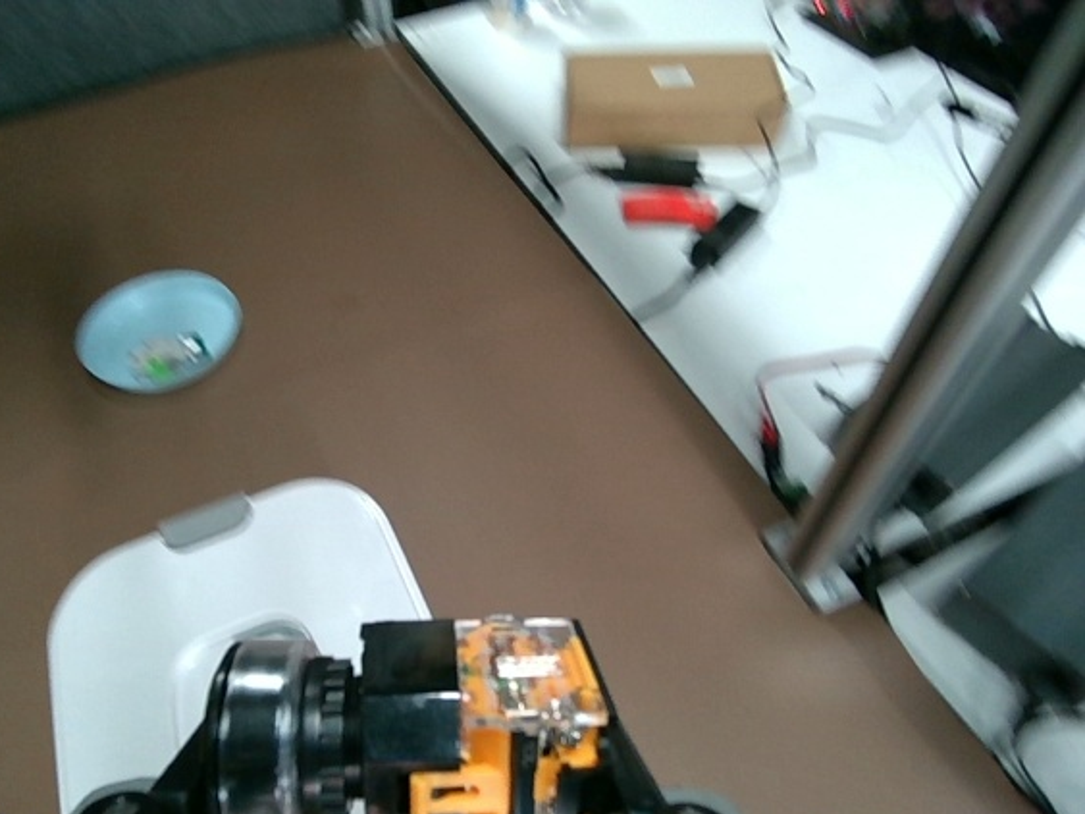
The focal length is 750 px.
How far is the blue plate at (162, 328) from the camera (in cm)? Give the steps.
Physical size ≈ 18.1 cm
Edges: (88, 368), (231, 296)
Size in the image = √((231 − 88)² + (368 − 296)²) = 160 px
Distance = focal length × physical size / size in the image = 750 × 18.1 / 160 = 84.8 cm
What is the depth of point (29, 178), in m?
1.11
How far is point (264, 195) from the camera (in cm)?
105.2
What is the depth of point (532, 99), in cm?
117.0
